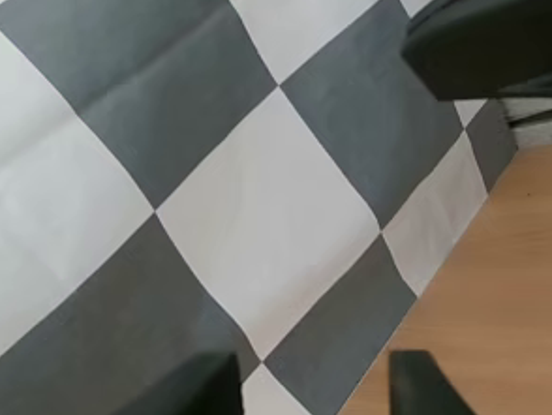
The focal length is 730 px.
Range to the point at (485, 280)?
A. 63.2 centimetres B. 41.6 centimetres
A.

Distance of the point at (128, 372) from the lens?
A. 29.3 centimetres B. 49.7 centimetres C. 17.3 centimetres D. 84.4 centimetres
B.

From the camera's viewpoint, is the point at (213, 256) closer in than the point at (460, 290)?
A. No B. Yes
B.

